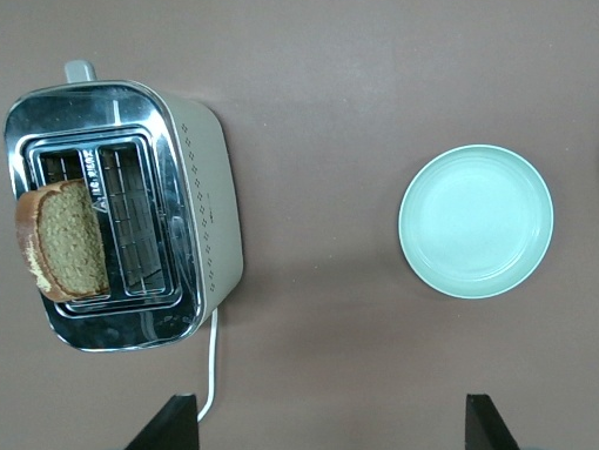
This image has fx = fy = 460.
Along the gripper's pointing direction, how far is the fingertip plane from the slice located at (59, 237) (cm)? ~22.7cm.
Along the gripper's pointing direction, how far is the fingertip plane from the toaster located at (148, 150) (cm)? ~24.7cm.
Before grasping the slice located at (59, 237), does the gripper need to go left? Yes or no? Yes.
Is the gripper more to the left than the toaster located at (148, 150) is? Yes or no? No.
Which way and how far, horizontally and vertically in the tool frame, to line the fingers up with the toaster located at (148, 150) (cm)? Left: 17.9cm, then up: 11.3cm.
